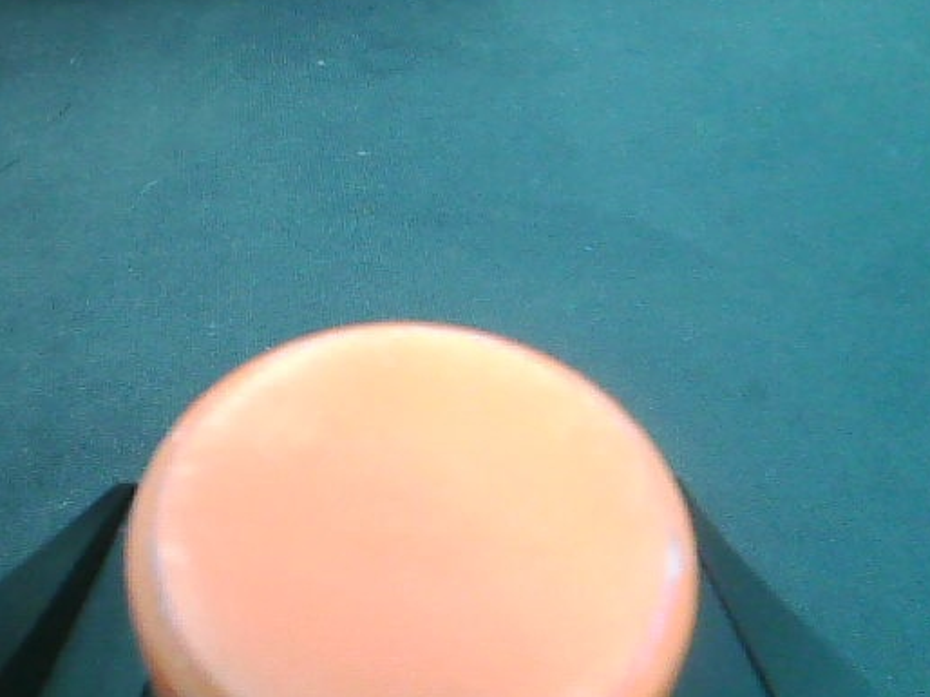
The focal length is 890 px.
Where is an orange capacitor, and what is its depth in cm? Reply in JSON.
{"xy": [413, 544], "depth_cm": 7.8}
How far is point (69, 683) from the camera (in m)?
0.084
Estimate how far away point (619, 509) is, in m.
0.082
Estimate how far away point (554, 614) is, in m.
0.073
